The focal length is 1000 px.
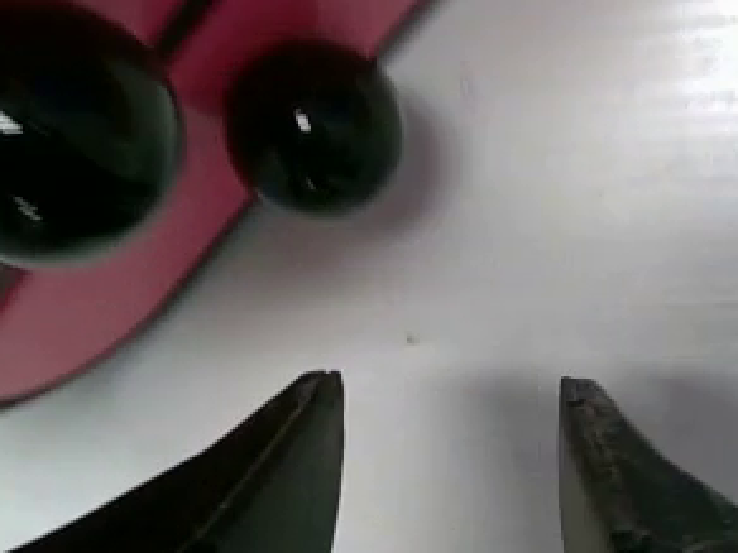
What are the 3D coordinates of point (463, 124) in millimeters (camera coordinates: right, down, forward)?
(19, -30, 194)

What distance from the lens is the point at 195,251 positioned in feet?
0.69

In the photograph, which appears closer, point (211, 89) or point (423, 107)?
point (211, 89)

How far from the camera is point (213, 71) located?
6.23 inches

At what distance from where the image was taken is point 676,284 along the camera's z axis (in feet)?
0.58

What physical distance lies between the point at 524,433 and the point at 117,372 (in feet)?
0.34

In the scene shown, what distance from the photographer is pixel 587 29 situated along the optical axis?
18.0 cm

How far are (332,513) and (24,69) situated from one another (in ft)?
0.23

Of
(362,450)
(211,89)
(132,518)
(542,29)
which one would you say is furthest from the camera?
(362,450)

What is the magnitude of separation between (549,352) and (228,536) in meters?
0.12

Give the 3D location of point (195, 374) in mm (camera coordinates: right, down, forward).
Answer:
(-39, 23, 235)

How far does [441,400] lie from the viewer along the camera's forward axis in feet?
0.67

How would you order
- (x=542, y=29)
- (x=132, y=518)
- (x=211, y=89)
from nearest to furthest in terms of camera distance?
(x=132, y=518)
(x=211, y=89)
(x=542, y=29)

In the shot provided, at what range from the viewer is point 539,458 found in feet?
0.64

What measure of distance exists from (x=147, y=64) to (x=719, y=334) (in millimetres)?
111

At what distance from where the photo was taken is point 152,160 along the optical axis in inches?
4.70

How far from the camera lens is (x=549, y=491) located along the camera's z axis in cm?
19.6

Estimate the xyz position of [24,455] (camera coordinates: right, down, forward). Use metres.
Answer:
(-0.088, 0.046, 0.265)

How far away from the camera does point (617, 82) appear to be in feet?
0.59

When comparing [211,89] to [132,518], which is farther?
[211,89]

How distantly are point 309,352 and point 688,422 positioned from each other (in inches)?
3.26

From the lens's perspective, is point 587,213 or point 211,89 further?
point 587,213
